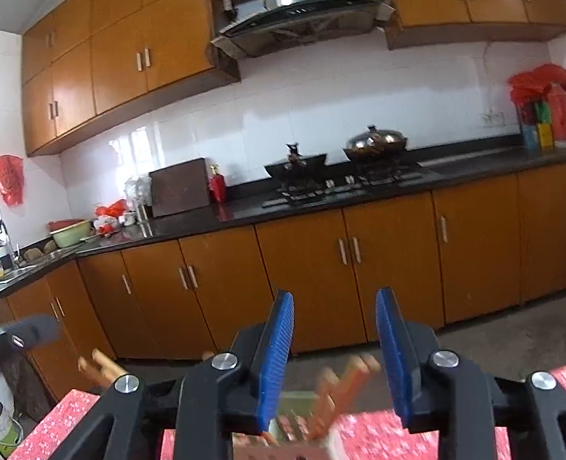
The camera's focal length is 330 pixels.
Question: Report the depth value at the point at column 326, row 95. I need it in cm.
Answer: Roughly 173.7 centimeters.

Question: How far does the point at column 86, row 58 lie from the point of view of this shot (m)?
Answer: Maybe 1.548 meters.

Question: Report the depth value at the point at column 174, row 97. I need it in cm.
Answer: The point at column 174, row 97 sits about 176.1 centimeters away.

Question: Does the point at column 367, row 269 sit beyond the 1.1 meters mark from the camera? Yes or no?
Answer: Yes

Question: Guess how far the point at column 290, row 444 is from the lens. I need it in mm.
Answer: About 228 millimeters from the camera.

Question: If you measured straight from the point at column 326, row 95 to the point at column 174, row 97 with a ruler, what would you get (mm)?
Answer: Around 885 millimeters.

